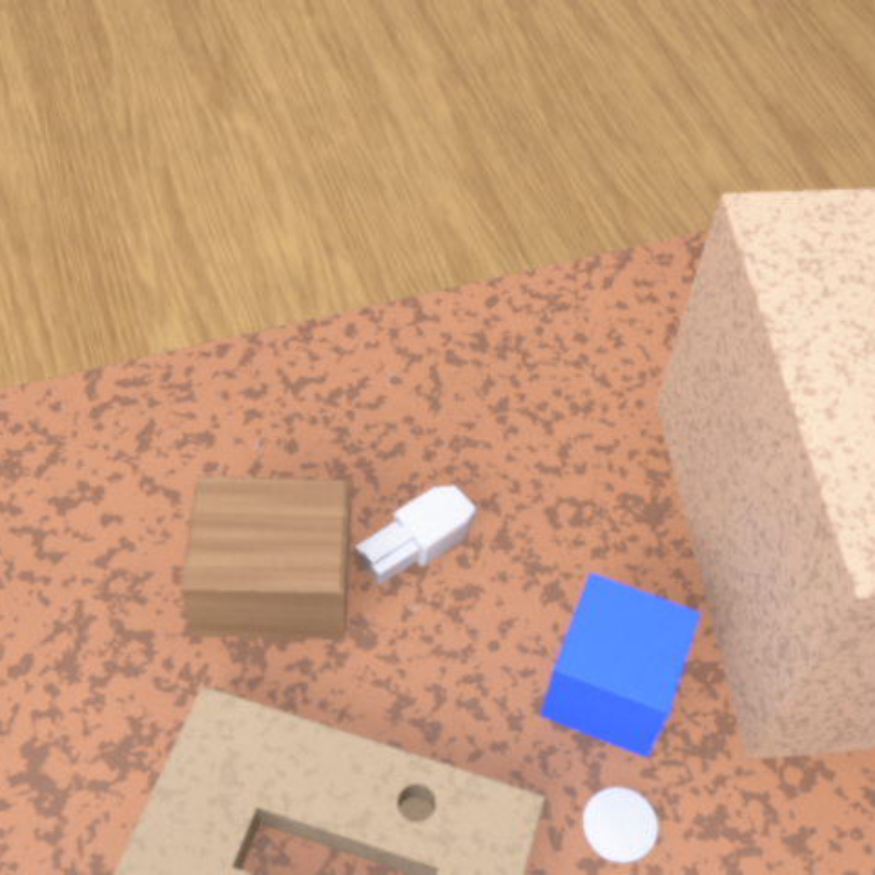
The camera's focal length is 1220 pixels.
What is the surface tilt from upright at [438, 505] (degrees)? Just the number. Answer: 89
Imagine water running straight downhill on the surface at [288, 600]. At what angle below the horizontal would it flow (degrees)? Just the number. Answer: 89
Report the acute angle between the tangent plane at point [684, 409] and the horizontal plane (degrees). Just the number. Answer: 90
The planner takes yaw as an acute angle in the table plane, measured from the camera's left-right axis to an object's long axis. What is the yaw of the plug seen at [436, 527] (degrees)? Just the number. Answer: 38
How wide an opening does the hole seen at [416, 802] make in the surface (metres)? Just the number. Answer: 0.010
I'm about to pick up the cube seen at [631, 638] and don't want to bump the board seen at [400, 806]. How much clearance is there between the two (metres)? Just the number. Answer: 0.026
